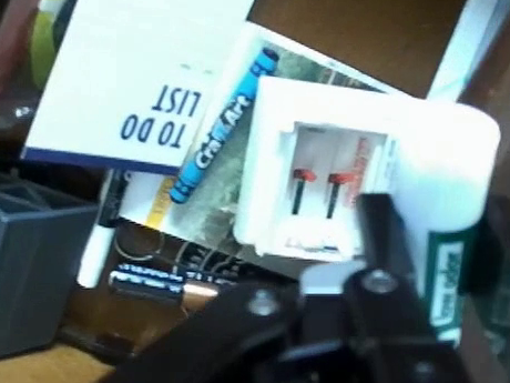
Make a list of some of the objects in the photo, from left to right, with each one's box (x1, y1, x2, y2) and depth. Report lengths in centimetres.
1. white marker: [76, 170, 131, 289], 34.3 cm
2. blue crayon: [169, 48, 278, 203], 33.9 cm

